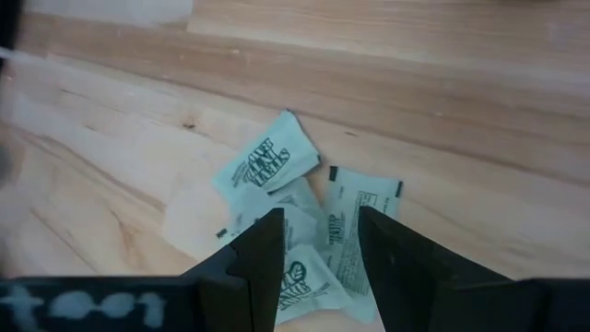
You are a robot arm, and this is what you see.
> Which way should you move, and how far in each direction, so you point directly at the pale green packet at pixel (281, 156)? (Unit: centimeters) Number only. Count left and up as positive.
[+1.8, +1.0]
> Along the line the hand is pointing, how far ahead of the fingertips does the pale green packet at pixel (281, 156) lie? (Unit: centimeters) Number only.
4.7
